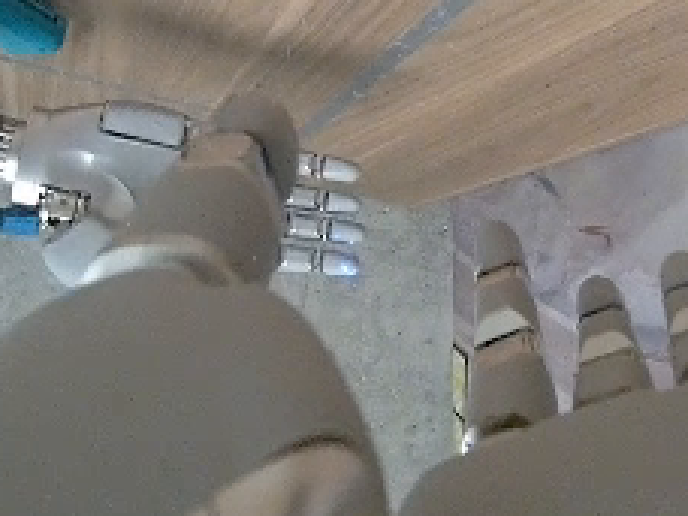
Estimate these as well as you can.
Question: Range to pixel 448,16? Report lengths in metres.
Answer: Around 0.476m.

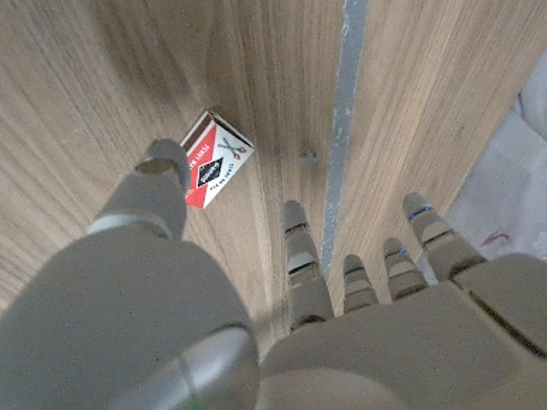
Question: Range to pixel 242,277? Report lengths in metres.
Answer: Around 0.338m.

